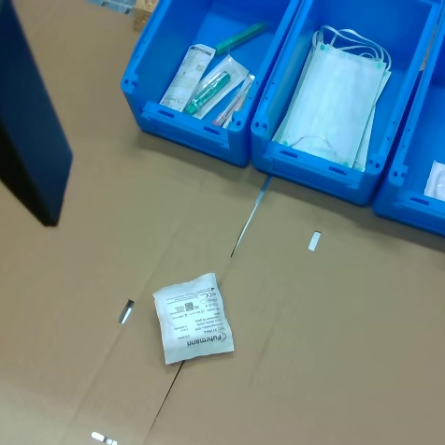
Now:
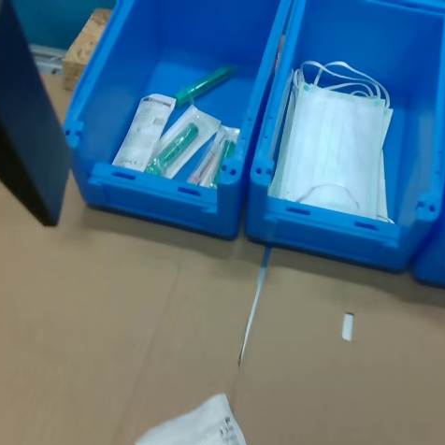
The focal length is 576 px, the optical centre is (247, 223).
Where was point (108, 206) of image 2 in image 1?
[156, 132]
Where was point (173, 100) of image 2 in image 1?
[213, 50]
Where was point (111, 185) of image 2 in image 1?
[157, 119]
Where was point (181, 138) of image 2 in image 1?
[215, 84]
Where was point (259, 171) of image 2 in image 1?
[257, 125]
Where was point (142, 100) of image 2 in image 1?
[190, 48]
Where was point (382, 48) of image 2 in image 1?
[386, 21]
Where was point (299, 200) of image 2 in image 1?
[291, 145]
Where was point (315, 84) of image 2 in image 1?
[331, 44]
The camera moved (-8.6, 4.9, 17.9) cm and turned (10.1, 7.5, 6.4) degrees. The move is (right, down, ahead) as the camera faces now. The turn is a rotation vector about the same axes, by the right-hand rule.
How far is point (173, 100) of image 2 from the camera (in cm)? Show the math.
In image 1: (213, 50)
Lens distortion: small
With the camera's turn undone = (213, 50) rotated by (-10.1, -7.5, -6.4) degrees = (126, 163)
Disparity in y = 163 - 100 = 63 px
Pixels from centre = 163 - 223 = -60 px
Depth = (focal length * move down - pixels from centre * move ahead) / disparity = (576 * 4.9 - (-60) * 17.9) / 63 = (2822.4 - (-1074)) / 63 = 3896.4 / 63 = 61.8 cm
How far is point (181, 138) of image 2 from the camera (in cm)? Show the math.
In image 1: (215, 84)
Lens distortion: small
With the camera's turn undone = (215, 84) rotated by (-10.1, -7.5, -6.4) degrees = (131, 195)
Disparity in y = 195 - 138 = 57 px
Pixels from centre = 195 - 223 = -28 px
Depth = (focal length * move down - pixels from centre * move ahead) / disparity = (576 * 4.9 - (-28) * 17.9) / 57 = (2822.4 - (-501.2)) / 57 = 3323.6 / 57 = 58.3 cm
